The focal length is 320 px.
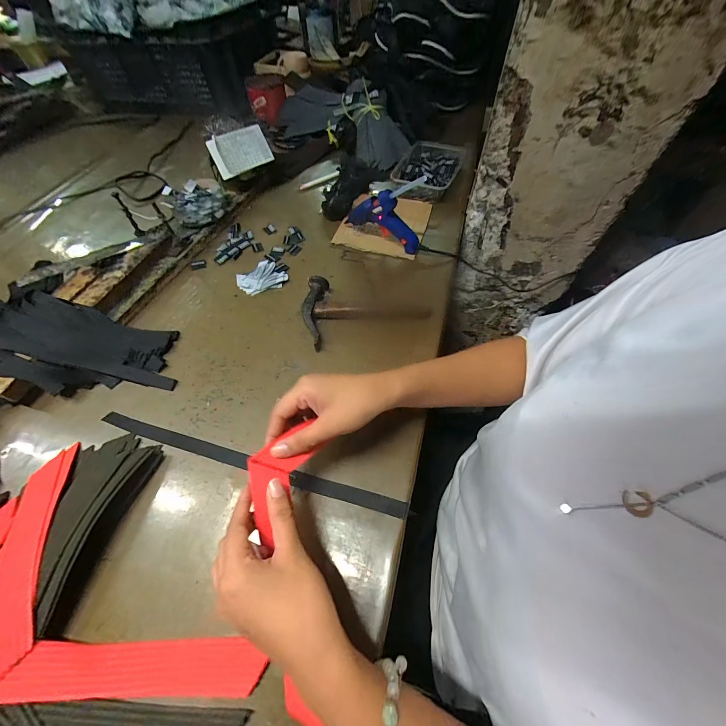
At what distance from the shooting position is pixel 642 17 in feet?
1.03

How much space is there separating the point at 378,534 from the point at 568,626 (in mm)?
181

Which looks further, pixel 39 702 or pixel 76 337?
pixel 76 337

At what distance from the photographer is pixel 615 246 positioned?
73.4cm

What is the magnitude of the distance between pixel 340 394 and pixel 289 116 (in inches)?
35.29

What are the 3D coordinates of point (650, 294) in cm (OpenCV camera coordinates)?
(20.9, -5.0, 23.0)

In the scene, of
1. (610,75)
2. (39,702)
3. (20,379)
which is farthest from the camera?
(20,379)

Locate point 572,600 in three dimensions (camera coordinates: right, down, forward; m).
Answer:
(0.114, 0.129, 0.173)

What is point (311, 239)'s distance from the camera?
1.923 feet

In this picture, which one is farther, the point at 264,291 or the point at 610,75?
the point at 264,291

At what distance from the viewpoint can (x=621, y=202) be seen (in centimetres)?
44.7

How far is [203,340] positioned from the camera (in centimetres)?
45.8

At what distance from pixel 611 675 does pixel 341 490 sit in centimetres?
24.0

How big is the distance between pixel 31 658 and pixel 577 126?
29.98 inches

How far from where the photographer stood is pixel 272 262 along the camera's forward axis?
21.36 inches

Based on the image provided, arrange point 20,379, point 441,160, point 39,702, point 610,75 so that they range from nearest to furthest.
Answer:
point 39,702 → point 610,75 → point 20,379 → point 441,160

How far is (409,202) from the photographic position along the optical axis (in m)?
0.63

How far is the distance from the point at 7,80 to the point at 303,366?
1.77 m

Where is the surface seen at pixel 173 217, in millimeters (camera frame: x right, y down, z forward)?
(-350, -268, 583)

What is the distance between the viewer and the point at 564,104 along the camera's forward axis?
1.244 ft

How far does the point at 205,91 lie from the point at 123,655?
1.15 meters

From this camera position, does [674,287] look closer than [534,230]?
Yes

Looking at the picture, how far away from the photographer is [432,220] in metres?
0.61
